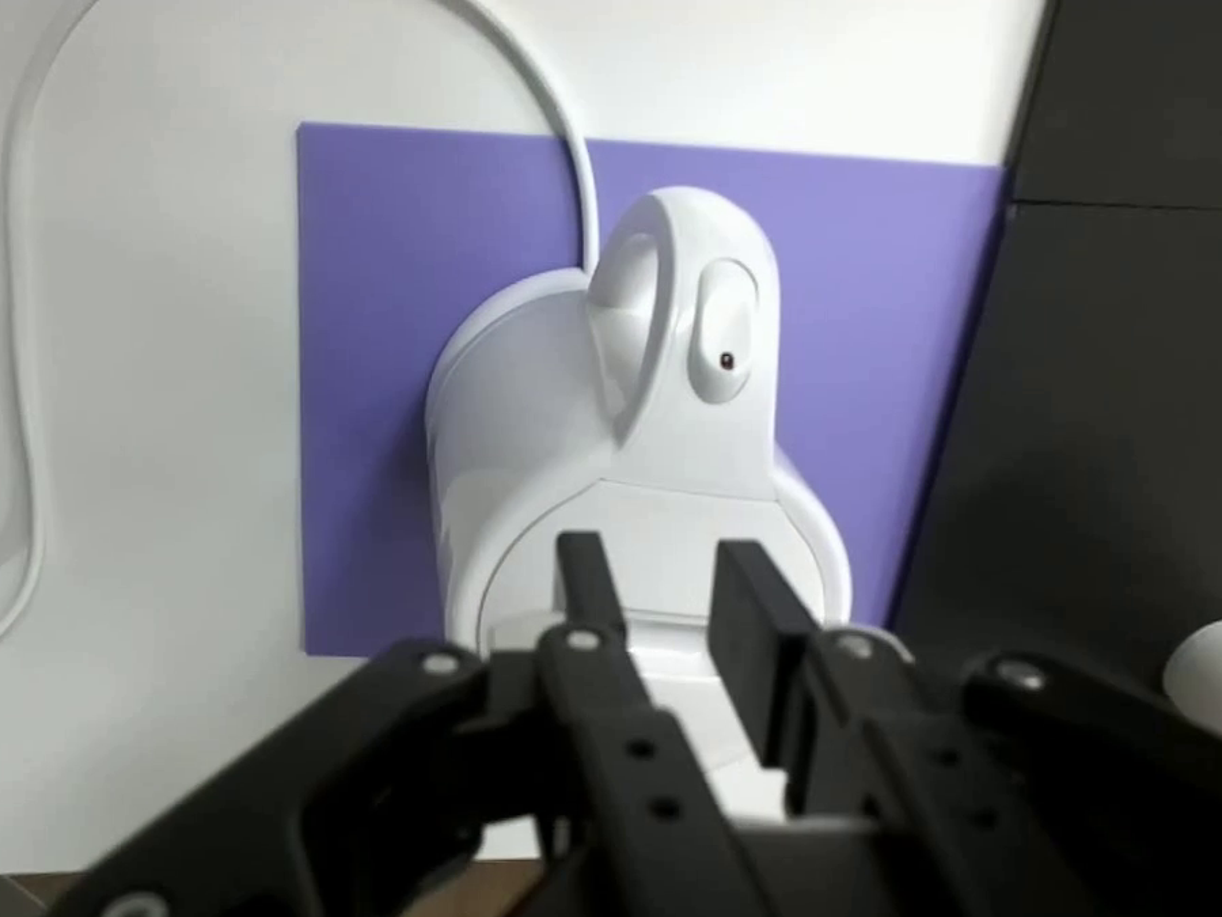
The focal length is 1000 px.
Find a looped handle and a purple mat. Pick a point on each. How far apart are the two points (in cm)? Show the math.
Looped handle: at (697, 223), depth ≈ 27.7 cm
Purple mat: at (378, 272), depth ≈ 42.5 cm
Gap across the image ≈ 10.6 cm
Depth gap = 42.5 - 27.7 = 14.8 cm
Total distance = sqrt(gap across the image^2 + depth gap^2) = sqrt(10.6^2 + 14.8^2) = 18.2 cm
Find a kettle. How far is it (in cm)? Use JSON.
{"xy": [683, 462], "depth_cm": 27.2}
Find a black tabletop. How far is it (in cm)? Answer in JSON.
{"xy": [1145, 435], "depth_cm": 47.1}
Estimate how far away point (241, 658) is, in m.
0.512
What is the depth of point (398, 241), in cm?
41.9
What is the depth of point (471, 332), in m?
0.426
